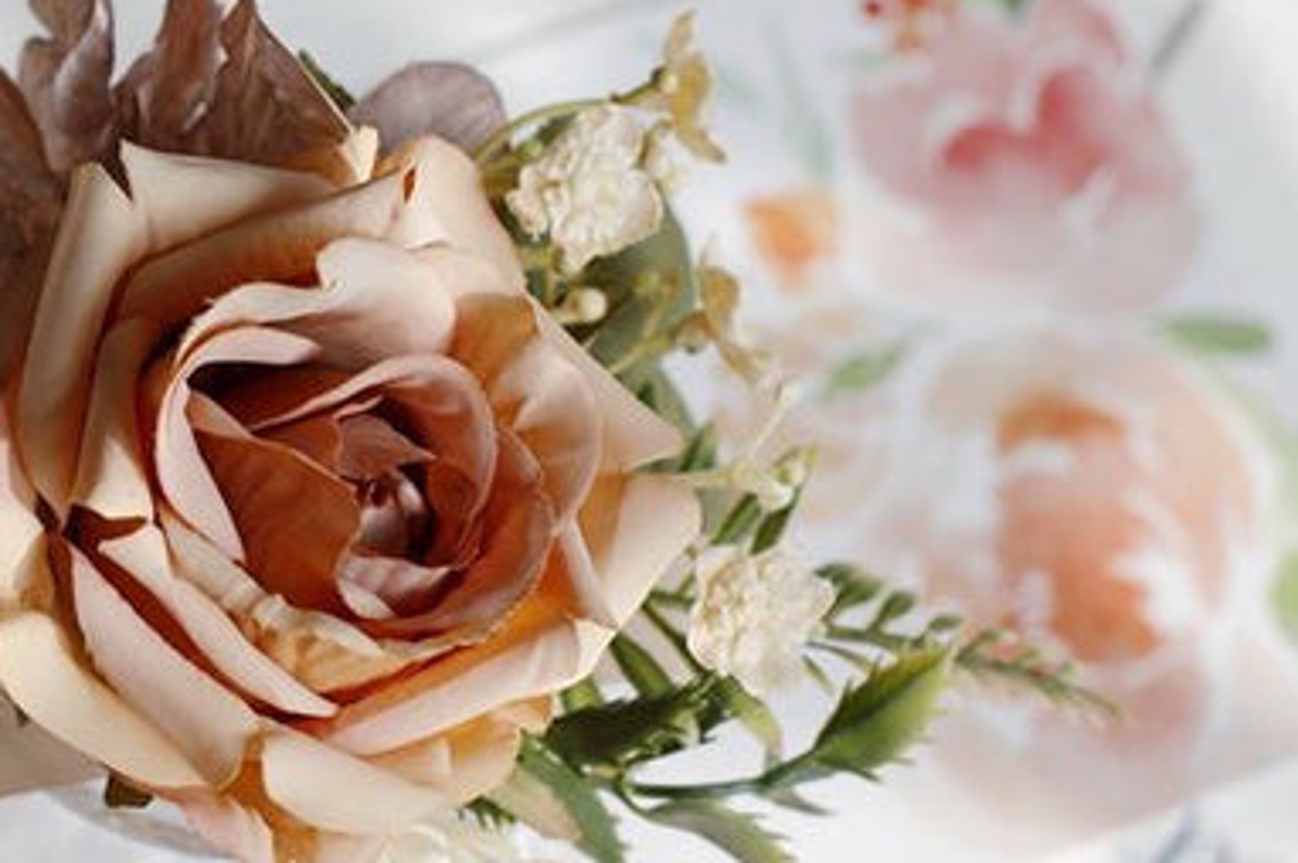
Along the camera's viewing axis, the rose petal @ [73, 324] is 0.429 metres out.
